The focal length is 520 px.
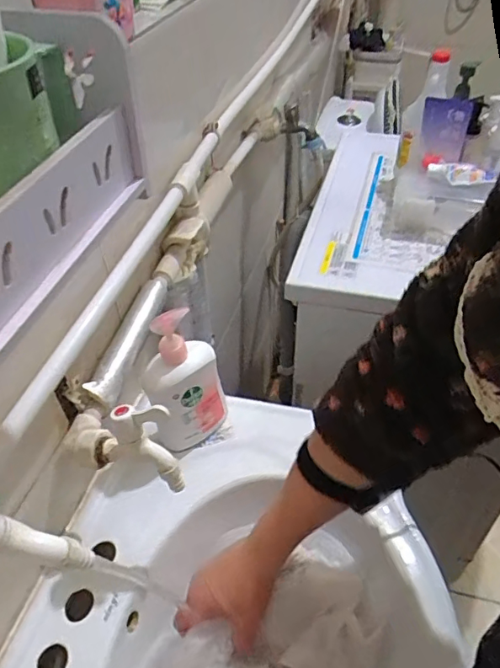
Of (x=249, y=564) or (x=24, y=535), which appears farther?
(x=249, y=564)

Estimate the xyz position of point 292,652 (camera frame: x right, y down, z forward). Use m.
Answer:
(0.044, 0.330, 0.537)

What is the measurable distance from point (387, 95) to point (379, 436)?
53.66 inches

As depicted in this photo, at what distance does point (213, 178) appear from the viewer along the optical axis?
33.66 inches

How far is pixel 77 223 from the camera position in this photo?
304 mm

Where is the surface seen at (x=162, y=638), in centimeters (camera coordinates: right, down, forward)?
(-9.9, 34.4, 58.5)

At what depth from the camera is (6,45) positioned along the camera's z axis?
0.920 ft

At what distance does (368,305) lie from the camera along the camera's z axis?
77.5 centimetres

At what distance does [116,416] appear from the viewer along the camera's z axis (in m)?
0.489

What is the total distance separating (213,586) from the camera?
532mm

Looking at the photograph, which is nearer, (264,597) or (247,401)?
(264,597)

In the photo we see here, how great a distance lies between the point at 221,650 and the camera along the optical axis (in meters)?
0.531

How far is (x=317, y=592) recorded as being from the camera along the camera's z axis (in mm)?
567

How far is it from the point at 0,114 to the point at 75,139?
0.049 metres

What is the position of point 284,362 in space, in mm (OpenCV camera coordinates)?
(66, 54, 984)

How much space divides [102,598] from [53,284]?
1.276ft

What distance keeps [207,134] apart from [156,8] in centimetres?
17.9

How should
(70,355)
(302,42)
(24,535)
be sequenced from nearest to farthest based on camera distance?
(24,535) → (70,355) → (302,42)

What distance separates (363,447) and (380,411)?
0.042 metres

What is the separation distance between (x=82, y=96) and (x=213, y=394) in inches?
15.37

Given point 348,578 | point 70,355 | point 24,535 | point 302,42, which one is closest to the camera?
point 24,535

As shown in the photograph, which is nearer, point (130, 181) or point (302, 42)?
point (130, 181)

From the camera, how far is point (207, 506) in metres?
0.618
